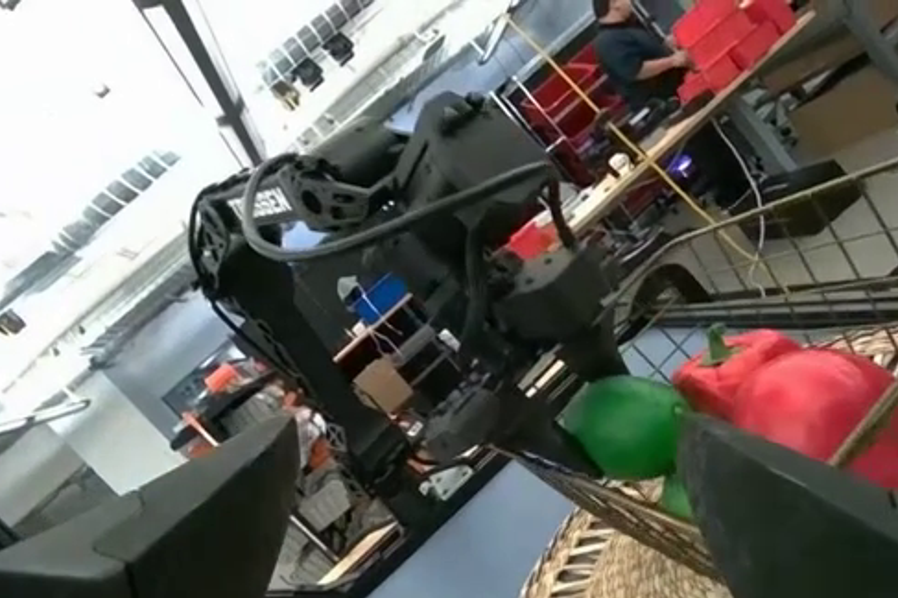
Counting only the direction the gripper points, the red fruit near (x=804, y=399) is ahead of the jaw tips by 6.2 inches.
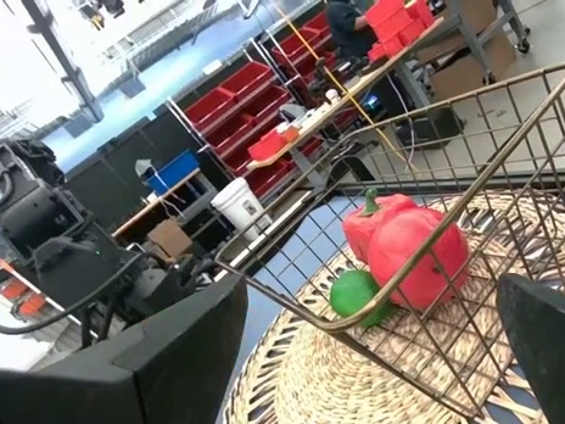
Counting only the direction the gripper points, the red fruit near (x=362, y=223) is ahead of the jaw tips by 10.1 inches.
